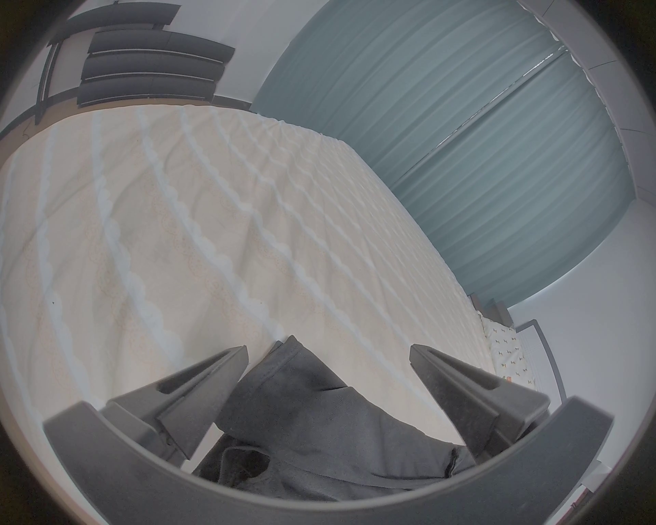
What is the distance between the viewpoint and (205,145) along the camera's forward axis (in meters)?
0.225

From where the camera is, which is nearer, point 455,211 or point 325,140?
point 325,140

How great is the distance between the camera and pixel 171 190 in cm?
15.7

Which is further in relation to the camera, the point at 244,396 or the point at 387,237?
the point at 387,237

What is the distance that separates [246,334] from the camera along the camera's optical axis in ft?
0.463

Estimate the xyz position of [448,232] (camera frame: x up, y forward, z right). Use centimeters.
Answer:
(25.0, 126.0, 98.1)

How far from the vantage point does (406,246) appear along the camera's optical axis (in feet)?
1.954

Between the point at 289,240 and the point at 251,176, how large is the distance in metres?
0.134

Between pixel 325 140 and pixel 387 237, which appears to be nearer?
pixel 387 237

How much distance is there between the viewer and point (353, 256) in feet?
1.071

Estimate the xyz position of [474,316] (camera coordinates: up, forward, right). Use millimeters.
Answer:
(-360, 956, 996)

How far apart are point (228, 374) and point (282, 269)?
140 mm

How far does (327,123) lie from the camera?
1277 millimetres

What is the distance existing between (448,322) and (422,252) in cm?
33.3

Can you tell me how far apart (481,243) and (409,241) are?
1.069 meters

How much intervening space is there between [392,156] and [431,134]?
34.5 centimetres

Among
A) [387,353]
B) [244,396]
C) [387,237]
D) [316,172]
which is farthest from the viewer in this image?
[387,237]

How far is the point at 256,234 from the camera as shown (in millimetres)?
206

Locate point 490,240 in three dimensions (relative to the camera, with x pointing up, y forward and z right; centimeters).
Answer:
(18.2, 112.4, 133.9)

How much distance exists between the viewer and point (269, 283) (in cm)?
18.4

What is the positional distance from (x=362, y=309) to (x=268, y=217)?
0.192m

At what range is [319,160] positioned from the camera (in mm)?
505

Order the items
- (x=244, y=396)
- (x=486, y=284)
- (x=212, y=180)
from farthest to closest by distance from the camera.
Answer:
(x=486, y=284) > (x=212, y=180) > (x=244, y=396)
